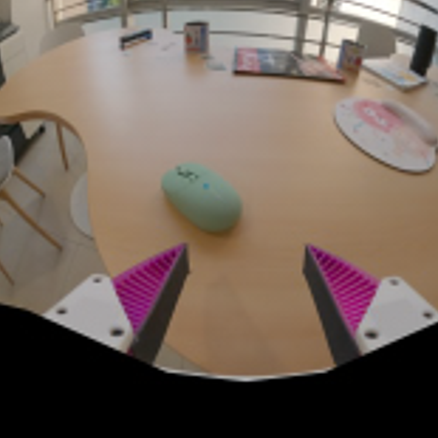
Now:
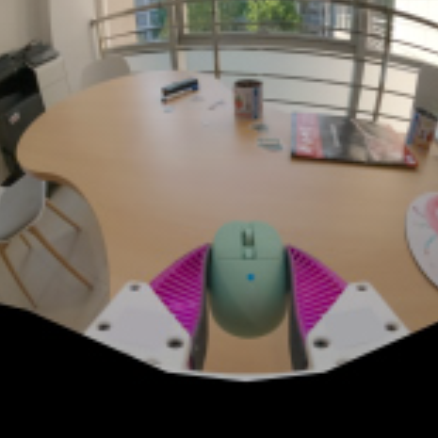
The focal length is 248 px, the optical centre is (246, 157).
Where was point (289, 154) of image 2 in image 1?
[232, 71]
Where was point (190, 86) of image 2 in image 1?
[144, 35]
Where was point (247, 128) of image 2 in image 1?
[196, 59]
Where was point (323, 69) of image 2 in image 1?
[267, 25]
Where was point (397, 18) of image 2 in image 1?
out of view
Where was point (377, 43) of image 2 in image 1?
[322, 2]
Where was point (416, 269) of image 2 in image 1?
[347, 142]
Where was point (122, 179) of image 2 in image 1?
[92, 100]
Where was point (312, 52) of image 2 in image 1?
[257, 10]
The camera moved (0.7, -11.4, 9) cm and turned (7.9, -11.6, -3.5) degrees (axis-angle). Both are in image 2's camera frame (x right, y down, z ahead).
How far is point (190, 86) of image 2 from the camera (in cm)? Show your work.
Same point in image 1: (144, 35)
Lens distortion: too large to triangulate
Estimated depth ~ 80.7 cm
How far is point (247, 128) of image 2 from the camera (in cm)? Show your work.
Same point in image 1: (196, 59)
Lens distortion: too large to triangulate
Estimated depth ~ 57.4 cm
